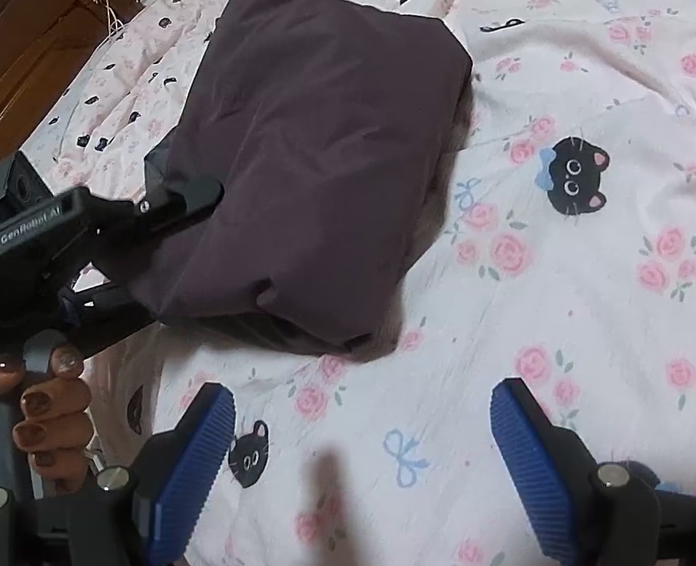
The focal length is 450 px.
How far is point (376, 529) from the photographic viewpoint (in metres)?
0.127

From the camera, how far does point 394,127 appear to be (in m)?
0.176

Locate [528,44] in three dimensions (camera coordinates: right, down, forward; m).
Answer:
(0.101, -0.134, 0.212)

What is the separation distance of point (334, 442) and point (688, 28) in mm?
252

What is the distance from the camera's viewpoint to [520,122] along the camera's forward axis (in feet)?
0.624

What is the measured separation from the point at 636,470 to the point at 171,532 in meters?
0.112

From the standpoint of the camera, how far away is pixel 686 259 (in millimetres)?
115

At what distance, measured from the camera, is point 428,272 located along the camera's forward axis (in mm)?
169

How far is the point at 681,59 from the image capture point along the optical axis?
0.474 ft

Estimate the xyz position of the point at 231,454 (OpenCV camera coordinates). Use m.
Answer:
(-0.050, 0.074, 0.178)

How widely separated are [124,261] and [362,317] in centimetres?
12.5

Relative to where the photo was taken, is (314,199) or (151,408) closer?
(314,199)

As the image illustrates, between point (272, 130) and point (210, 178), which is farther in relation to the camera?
point (210, 178)

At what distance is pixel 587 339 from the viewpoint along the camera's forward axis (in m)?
0.123

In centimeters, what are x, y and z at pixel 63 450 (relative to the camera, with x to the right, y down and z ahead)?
(-13.8, 8.2, 17.5)

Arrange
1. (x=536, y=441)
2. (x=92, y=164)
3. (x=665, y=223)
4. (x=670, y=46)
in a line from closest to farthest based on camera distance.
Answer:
1. (x=536, y=441)
2. (x=665, y=223)
3. (x=670, y=46)
4. (x=92, y=164)

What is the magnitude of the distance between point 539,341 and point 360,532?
3.31 inches

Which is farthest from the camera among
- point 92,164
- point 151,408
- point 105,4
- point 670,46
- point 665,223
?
point 105,4

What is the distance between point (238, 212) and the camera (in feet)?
0.545

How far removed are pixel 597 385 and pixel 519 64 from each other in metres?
0.179

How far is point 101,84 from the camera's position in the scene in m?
0.786

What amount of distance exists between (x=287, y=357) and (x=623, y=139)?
0.171 meters

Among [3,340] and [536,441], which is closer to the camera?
[536,441]
